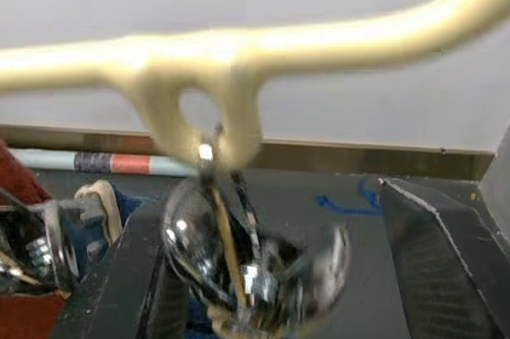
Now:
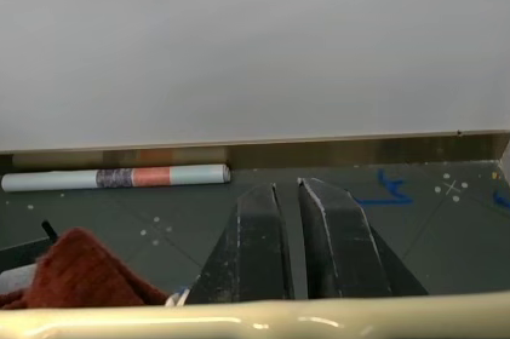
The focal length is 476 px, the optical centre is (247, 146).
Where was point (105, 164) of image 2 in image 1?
[86, 147]
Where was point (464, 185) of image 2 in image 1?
hidden
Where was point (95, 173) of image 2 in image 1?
[73, 155]
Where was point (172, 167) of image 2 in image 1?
[152, 156]
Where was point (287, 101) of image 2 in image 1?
[275, 100]
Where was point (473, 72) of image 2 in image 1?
[462, 89]
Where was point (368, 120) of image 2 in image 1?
[354, 128]
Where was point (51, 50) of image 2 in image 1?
[41, 23]
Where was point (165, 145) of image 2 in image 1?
[147, 134]
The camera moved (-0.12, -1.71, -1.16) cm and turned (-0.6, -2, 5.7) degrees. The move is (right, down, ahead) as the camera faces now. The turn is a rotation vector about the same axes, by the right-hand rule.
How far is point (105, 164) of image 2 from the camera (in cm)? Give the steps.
Match in image 1: (86, 147)
Lens distortion: small
Corrected for the turn = (86, 147) rotated by (0.6, 2, -5.7) degrees = (105, 157)
Disparity in y = 157 - 164 = -7 px, too small to triangulate
Depth by eye: about 115.4 cm
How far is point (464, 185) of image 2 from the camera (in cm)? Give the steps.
Match in image 1: hidden, so can't triangulate
Depth by eye: about 99.5 cm
